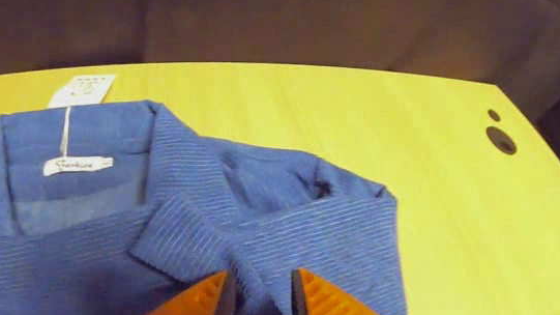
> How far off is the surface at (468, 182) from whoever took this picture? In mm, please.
289 mm
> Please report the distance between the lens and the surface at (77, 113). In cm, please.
24.4 cm
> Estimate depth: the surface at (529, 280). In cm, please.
21.2 cm
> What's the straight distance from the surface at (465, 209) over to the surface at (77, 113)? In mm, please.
354 mm
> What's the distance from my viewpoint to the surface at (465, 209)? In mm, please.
261 mm
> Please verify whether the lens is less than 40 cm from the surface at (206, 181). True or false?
true
